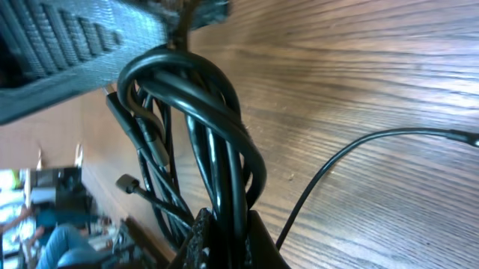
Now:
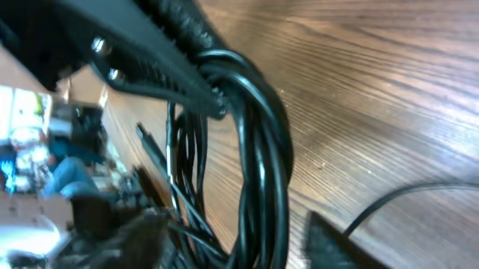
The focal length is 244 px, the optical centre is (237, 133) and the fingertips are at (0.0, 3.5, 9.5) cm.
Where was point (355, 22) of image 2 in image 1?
[284, 39]
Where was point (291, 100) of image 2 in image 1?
[250, 121]
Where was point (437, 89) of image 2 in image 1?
[365, 83]
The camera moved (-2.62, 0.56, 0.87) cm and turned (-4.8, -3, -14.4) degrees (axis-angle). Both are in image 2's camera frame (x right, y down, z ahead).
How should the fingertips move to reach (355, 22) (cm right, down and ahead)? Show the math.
In image 1: (284, 39)
Lens distortion: small
Without the rotation = (284, 39) rotated by (4.8, 3, 14.4) degrees = (325, 31)
Disparity in x = 325 - 355 = -30 px
Pixels from centre = 325 - 237 = 88 px
Depth = (focal length × move right - pixels from centre × move ahead) / disparity = (244 × (-2.62) - 88 × 0.87) / (-30) = (-639.28 - 76.56) / (-30) = -715.84 / (-30) = 23.9 cm
Right of the camera ≈ 11.7 cm
Down from the camera ≈ -11.0 cm
Offset = (right, down, depth) - fingertips = (11.7, -11.0, 23.9) - (0.0, 3.5, 9.5) = (11.7, -14.5, 14.4) cm
Between the fingers? no
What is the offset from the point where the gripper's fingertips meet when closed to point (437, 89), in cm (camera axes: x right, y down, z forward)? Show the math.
In image 1: (365, 83)
Lens distortion: small
Without the rotation = (365, 83) rotated by (4.8, 3, 14.4) degrees = (395, 97)
Disparity in x = 395 - 437 = -42 px
Pixels from centre = 395 - 237 = 158 px
Depth = (focal length × move right - pixels from centre × move ahead) / disparity = (244 × (-2.62) - 158 × 0.87) / (-42) = (-639.28 - 137.46) / (-42) = -776.74 / (-42) = 18.5 cm
Right of the camera ≈ 15.4 cm
Down from the camera ≈ -3.4 cm
Offset = (right, down, depth) - fingertips = (15.4, -3.4, 18.5) - (0.0, 3.5, 9.5) = (15.4, -6.9, 9.0) cm
Between the fingers? no
